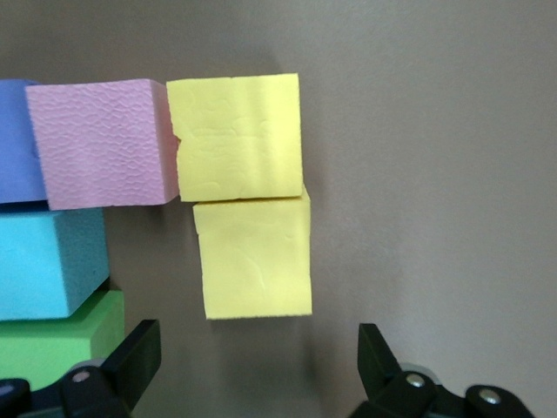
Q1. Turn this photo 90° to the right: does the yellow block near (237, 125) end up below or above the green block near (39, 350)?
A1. below

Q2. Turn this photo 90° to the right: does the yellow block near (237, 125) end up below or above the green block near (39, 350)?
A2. below

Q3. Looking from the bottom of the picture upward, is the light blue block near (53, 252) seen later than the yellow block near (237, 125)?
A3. no

